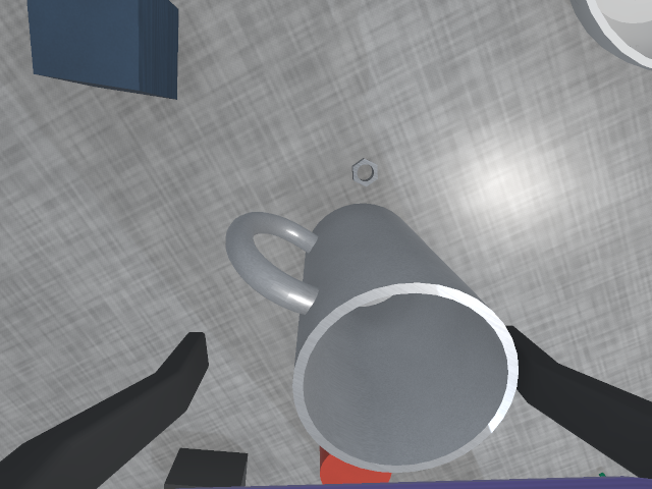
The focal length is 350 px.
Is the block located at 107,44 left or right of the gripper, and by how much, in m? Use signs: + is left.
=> +0.092
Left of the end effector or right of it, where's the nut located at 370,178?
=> right
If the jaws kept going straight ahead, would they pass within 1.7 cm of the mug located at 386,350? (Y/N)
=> N
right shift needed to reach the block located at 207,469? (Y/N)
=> N
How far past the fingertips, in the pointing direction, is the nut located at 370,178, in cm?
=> 8.8
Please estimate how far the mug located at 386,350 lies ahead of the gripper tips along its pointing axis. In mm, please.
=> 42
